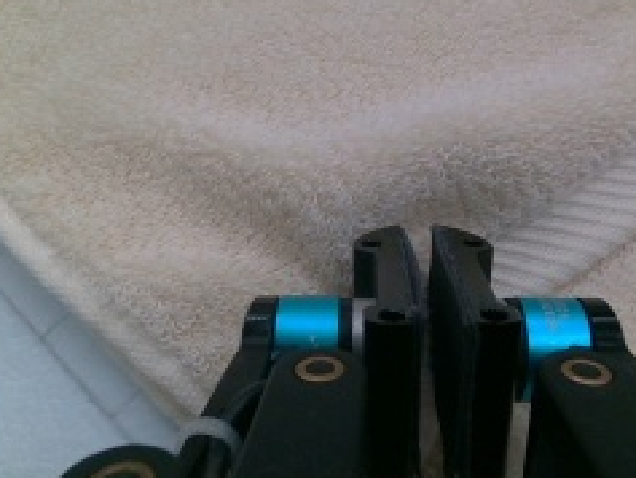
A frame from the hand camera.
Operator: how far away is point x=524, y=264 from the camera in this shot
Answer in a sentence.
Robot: The estimated depth of point x=524, y=264 from the camera is 103 millimeters.
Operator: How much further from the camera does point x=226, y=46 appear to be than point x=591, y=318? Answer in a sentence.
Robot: The front-to-back separation from point x=591, y=318 back to point x=226, y=46 is 73 millimeters.
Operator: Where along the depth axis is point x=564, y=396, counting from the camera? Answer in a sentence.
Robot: Point x=564, y=396 has a depth from the camera of 64 millimeters.
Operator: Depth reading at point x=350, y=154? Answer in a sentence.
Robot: Relative to the camera, point x=350, y=154 sits at a depth of 116 millimeters.
